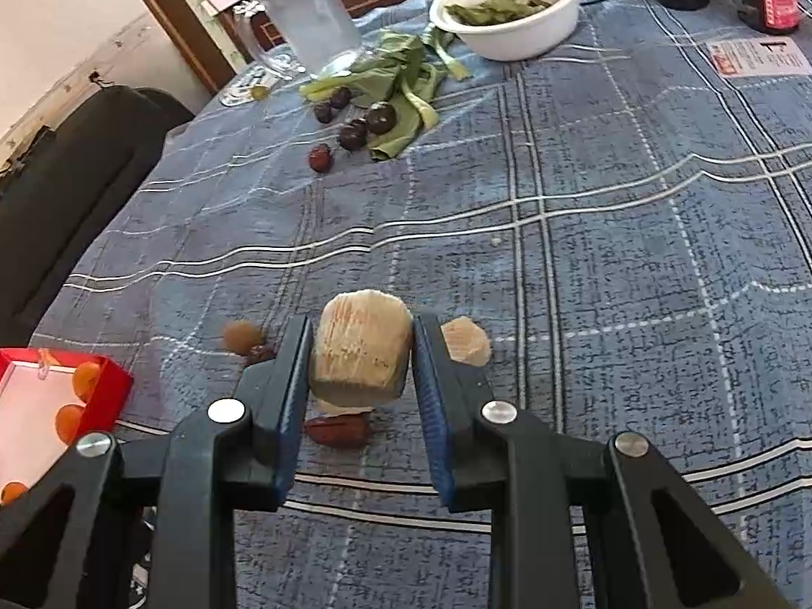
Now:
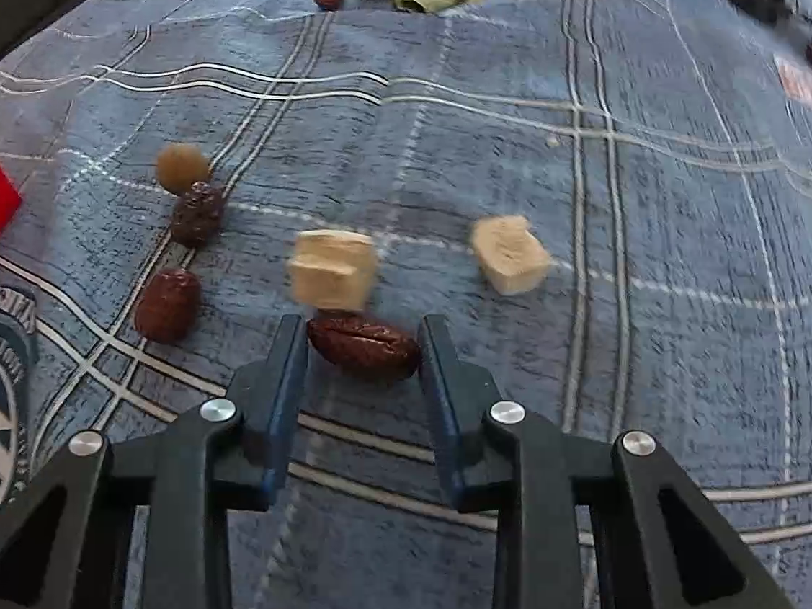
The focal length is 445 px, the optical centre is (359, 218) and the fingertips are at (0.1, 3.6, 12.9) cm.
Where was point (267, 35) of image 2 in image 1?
[282, 210]
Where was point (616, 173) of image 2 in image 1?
[549, 248]
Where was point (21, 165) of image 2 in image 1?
[123, 351]
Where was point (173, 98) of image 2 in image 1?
[226, 280]
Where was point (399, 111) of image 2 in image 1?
[382, 254]
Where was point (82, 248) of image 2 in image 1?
[188, 405]
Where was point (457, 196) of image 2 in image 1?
[427, 310]
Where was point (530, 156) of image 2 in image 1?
[480, 259]
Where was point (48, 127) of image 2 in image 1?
[136, 319]
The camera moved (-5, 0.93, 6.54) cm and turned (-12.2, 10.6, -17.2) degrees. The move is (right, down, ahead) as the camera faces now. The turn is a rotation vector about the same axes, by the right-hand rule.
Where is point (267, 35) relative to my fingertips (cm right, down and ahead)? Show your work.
Same point in image 1: (282, 210)
Lens distortion: too large to triangulate
Estimated depth ≈ 25.8 cm
Right of the camera ≈ -5.7 cm
Down from the camera ≈ -11.5 cm
Offset = (right, down, depth) − fingertips = (-5.7, -11.5, 25.8) − (0.1, 3.6, 12.9) = (-5.8, -15.1, 12.9) cm
Between the fingers? no
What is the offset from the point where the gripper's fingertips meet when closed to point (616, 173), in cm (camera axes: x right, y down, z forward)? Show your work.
Same point in image 1: (549, 248)
Lens distortion: too large to triangulate
Estimated depth ≈ 15.8 cm
Right of the camera ≈ 10.4 cm
Down from the camera ≈ -1.8 cm
Offset = (right, down, depth) − fingertips = (10.4, -1.8, 15.8) − (0.1, 3.6, 12.9) = (10.3, -5.4, 2.9) cm
Between the fingers? no
